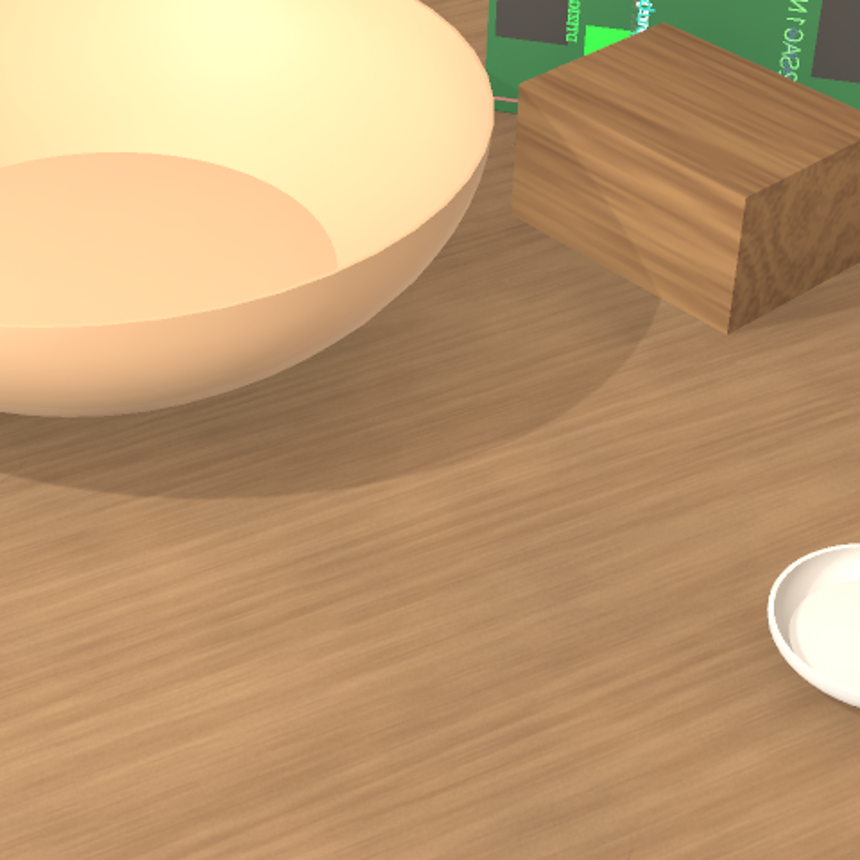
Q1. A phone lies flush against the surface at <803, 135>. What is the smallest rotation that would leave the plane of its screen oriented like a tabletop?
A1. 0 degrees

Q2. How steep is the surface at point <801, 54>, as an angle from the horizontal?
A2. 90 degrees

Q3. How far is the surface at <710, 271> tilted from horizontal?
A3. 90 degrees

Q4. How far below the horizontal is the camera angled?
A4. 37 degrees

